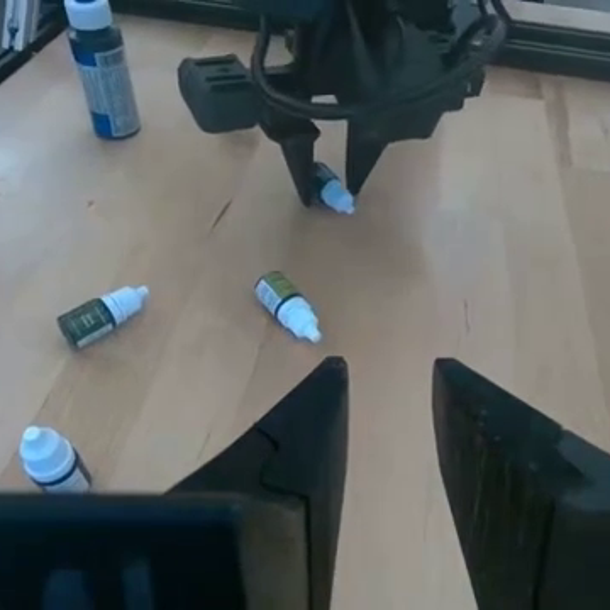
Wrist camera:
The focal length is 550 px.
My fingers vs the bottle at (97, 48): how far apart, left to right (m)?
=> left by 0.172 meters
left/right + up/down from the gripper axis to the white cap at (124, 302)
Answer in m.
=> left by 0.124 meters / down by 0.045 meters
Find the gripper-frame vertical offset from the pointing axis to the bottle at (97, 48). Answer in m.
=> up by 0.089 meters
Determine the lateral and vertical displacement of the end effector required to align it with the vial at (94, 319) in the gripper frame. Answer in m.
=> left by 0.136 meters / down by 0.050 meters
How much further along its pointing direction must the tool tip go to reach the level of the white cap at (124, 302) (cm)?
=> roughly 17.7 centimeters
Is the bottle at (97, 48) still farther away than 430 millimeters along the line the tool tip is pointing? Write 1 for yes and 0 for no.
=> 0
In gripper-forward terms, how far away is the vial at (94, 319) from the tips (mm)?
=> roughly 164 millimeters
